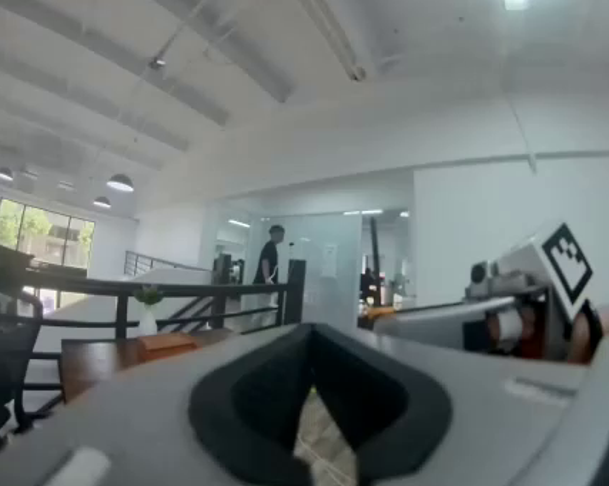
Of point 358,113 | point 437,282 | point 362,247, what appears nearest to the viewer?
point 437,282

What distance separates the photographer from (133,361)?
0.757 m

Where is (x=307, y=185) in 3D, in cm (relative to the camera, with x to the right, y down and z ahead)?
(3.6, -69.8, 257.3)

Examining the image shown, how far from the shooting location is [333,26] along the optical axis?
1471 mm

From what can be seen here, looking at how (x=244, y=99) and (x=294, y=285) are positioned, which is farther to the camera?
(x=244, y=99)

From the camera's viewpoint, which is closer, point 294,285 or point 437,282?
point 437,282

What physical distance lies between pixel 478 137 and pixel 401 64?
1.334 m

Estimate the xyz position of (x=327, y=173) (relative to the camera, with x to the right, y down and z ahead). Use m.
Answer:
(0.253, -0.767, 2.280)

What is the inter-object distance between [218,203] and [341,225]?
8.706 feet

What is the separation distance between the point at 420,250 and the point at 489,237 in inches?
23.43

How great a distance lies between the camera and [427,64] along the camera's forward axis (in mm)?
1791

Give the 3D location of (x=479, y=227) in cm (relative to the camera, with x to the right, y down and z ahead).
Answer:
(143.8, -9.9, 148.8)

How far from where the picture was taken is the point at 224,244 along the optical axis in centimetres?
495.4

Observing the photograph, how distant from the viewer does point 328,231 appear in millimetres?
4585

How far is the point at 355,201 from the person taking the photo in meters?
4.289

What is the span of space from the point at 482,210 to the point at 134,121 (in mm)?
5838

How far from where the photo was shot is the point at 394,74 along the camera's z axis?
199.3 cm

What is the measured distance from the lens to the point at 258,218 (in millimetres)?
5553

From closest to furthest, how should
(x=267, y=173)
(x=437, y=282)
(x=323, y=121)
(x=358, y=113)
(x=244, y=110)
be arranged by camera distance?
1. (x=437, y=282)
2. (x=358, y=113)
3. (x=323, y=121)
4. (x=267, y=173)
5. (x=244, y=110)

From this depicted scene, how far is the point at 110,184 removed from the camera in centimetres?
318.9

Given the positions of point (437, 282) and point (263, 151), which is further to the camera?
point (263, 151)

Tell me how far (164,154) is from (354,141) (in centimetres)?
501.9

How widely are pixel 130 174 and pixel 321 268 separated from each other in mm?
6221
